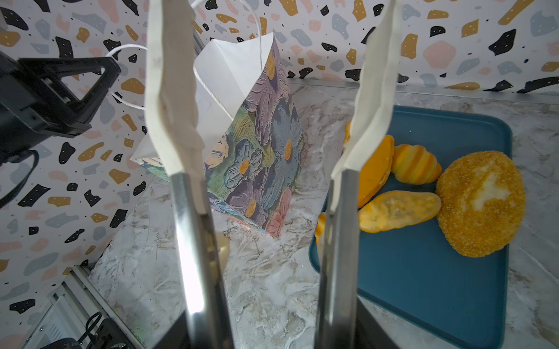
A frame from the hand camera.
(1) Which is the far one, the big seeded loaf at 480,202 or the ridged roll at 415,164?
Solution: The ridged roll.
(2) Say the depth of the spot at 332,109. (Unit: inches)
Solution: About 20.2 in.
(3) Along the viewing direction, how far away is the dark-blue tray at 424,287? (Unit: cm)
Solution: About 30.3 cm.
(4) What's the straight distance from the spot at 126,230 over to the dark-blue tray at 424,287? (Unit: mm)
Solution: About 691 mm.
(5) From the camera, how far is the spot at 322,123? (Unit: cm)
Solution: About 50.4 cm.
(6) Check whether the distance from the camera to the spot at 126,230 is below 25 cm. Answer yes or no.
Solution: No.
